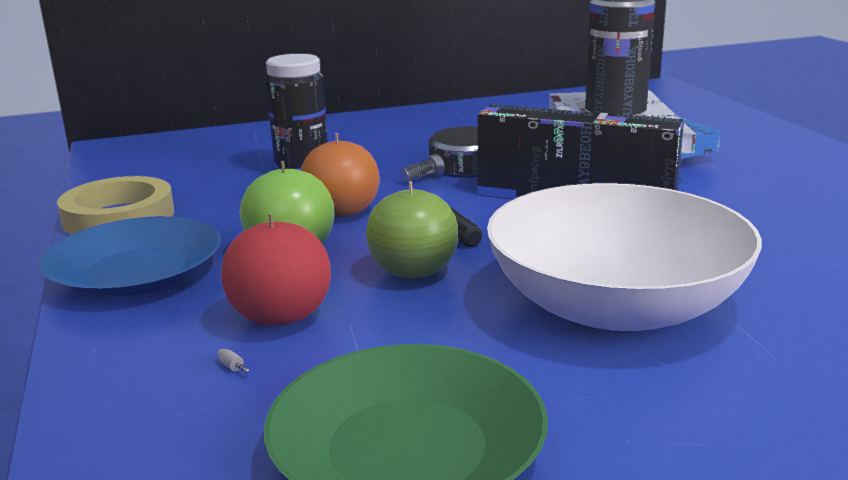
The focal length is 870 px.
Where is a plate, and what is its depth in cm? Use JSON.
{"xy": [130, 254], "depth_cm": 76.6}
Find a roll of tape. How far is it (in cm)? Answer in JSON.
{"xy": [114, 196], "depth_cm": 88.9}
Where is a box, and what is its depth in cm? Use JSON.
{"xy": [573, 150], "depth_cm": 83.0}
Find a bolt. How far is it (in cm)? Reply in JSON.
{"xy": [424, 169], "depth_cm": 92.3}
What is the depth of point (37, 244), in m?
3.148
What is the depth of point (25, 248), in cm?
311.8
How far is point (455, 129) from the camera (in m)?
0.984
